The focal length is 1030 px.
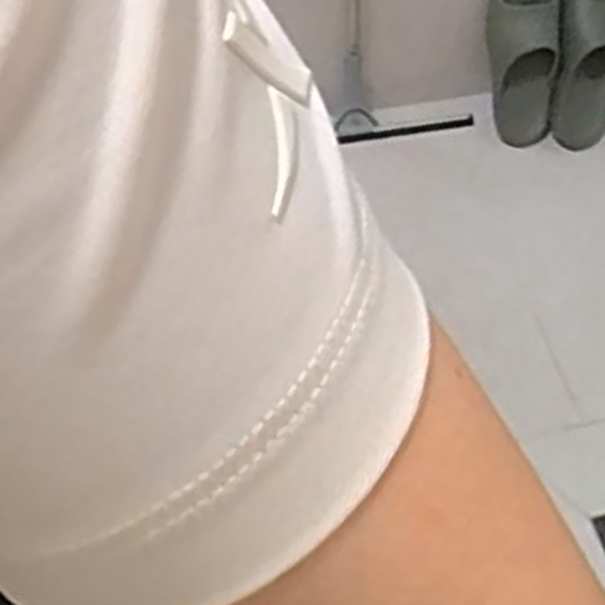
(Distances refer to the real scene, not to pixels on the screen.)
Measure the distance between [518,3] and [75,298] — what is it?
140.1 cm

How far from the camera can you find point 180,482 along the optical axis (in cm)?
12.9

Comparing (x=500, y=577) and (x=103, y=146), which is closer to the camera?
(x=103, y=146)

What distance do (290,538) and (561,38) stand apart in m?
1.40

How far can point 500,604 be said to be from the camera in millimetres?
145

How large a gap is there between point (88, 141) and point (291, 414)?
0.139 feet

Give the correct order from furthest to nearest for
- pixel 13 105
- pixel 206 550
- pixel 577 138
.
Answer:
pixel 577 138 > pixel 206 550 > pixel 13 105

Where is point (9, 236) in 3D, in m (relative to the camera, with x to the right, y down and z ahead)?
(-0.032, -0.007, 0.115)

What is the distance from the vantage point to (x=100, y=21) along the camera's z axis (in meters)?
0.12

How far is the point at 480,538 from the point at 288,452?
0.107 feet

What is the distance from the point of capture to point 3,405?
0.12 meters

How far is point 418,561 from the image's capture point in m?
0.14

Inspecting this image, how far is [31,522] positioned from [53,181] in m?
0.04

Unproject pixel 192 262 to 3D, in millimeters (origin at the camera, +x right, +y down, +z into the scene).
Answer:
(-13, -5, 123)

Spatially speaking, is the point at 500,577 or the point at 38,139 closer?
the point at 38,139

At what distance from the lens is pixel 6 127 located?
0.369ft

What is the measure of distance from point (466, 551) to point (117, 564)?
0.05 m

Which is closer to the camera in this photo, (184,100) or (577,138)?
(184,100)

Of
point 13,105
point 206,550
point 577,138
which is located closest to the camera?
point 13,105

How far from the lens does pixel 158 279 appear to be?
0.399ft

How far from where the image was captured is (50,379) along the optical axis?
12.1 cm

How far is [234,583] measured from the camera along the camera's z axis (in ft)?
0.45

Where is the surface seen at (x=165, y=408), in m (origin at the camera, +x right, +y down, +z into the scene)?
(-0.016, 0.013, 0.125)
